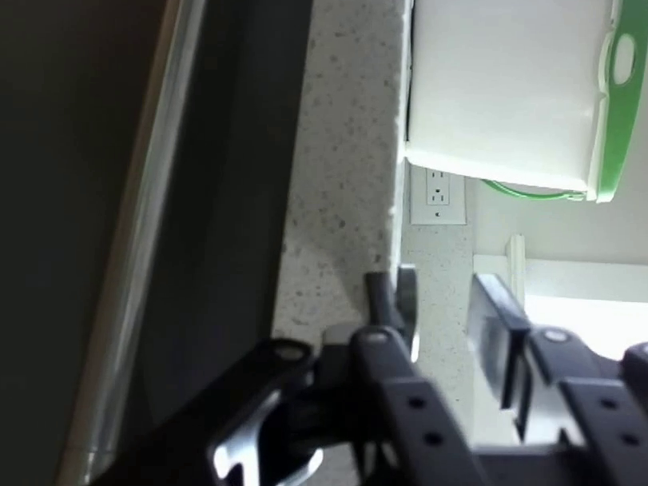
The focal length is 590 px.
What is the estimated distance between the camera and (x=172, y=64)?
0.646ft

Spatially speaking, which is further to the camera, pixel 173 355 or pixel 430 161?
pixel 430 161

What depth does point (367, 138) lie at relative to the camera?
0.203m

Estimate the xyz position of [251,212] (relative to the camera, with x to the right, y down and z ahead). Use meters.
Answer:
(-0.025, -0.010, 0.199)

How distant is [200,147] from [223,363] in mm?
75

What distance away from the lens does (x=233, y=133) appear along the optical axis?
211mm

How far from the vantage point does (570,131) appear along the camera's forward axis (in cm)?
57.0

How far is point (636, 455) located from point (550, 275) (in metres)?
0.793

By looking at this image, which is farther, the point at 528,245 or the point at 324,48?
the point at 528,245

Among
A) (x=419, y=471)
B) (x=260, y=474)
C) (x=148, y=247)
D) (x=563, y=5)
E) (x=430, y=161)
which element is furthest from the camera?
(x=430, y=161)

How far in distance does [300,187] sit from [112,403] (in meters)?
0.089

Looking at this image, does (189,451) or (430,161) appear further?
(430,161)

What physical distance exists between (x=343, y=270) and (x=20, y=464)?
114 mm

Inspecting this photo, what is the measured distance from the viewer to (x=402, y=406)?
0.095 meters

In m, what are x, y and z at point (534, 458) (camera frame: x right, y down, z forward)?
(0.033, 0.034, 0.093)

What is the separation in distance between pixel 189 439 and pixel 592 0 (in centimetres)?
58.2

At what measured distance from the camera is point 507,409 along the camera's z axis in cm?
14.2

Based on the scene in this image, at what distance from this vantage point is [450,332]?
80.6cm

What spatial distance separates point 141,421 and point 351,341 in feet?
0.268

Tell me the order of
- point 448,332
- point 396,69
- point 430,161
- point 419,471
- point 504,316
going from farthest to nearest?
point 448,332 > point 430,161 > point 396,69 > point 504,316 > point 419,471

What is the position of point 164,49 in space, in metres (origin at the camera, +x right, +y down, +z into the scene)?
(-0.054, -0.065, 0.198)

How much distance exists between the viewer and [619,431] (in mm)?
89

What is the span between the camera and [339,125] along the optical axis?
0.674 feet
